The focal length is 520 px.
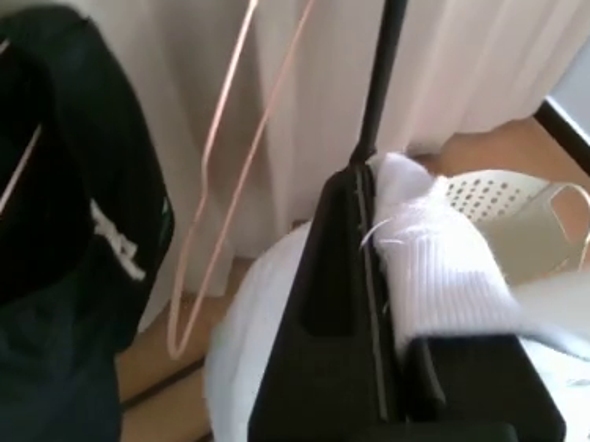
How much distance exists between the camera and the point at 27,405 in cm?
41.5

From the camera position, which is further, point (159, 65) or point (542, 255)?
point (542, 255)

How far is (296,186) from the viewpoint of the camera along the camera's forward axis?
1.266 meters

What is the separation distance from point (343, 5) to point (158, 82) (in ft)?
1.006

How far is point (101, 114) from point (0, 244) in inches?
5.95

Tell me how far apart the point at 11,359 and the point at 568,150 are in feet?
5.388

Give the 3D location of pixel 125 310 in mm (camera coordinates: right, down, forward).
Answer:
(-198, 105, 625)

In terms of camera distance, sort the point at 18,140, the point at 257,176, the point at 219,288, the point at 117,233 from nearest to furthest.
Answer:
the point at 18,140 < the point at 117,233 < the point at 257,176 < the point at 219,288

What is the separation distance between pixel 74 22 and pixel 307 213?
3.283 feet

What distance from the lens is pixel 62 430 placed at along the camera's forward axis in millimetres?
554

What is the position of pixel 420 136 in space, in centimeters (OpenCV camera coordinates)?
(34.3, -23.0, 135.8)

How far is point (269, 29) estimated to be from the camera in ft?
2.336

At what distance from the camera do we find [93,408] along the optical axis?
2.001 ft

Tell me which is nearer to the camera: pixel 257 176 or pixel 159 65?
pixel 159 65

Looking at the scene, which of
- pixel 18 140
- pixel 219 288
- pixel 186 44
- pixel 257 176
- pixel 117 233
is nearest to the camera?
pixel 18 140

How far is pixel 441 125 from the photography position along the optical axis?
136.5cm

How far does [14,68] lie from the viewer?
0.398m

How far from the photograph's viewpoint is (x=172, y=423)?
127.5cm

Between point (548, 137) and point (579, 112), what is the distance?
164 millimetres

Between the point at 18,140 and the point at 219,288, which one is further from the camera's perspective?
the point at 219,288

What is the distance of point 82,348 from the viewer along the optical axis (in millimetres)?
524

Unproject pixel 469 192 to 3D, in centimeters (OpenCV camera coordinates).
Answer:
(45.1, -7.3, 128.4)

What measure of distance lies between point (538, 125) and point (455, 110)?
50.7 centimetres
